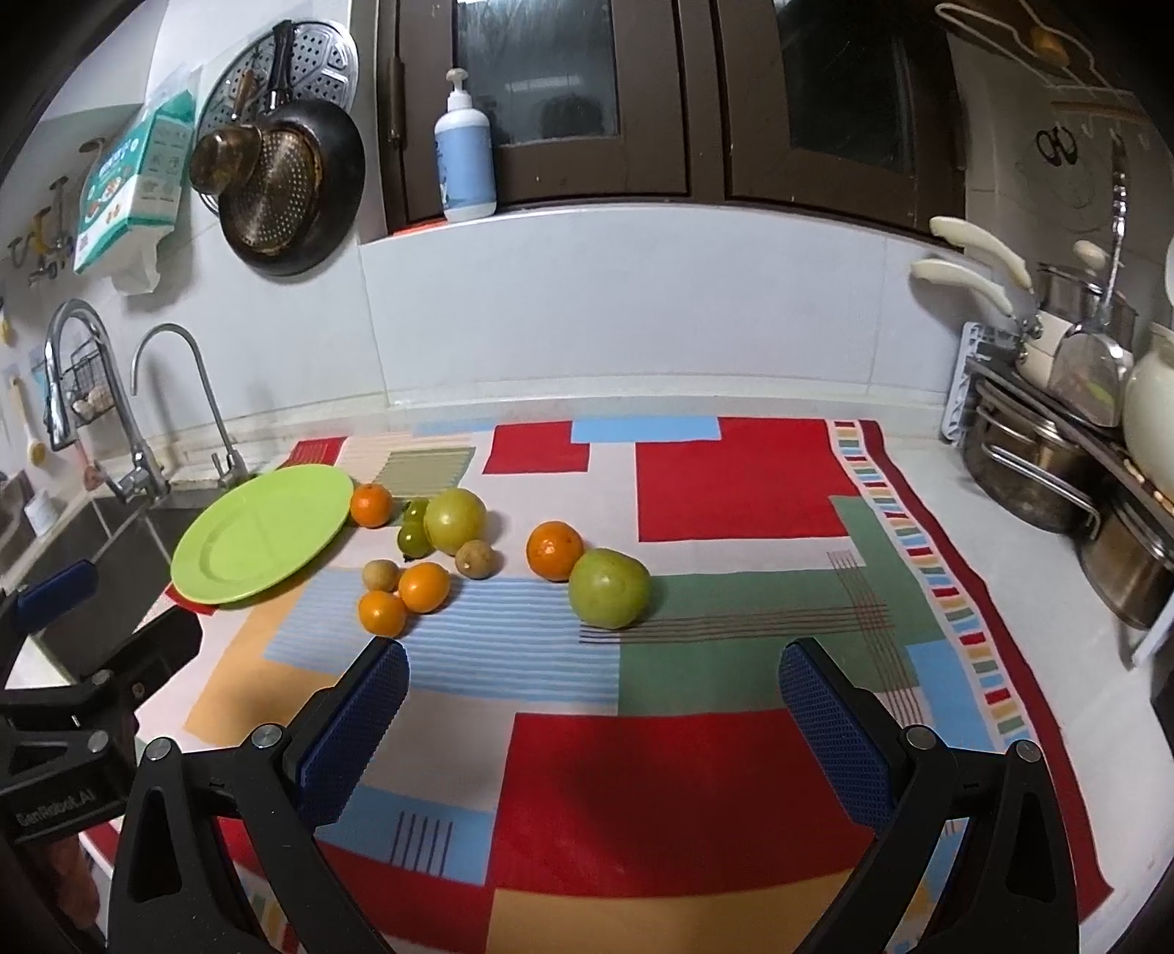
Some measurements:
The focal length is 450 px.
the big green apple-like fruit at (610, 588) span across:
5.1cm
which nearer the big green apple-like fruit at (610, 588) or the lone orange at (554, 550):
the big green apple-like fruit
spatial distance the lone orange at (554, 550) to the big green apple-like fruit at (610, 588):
5.7cm
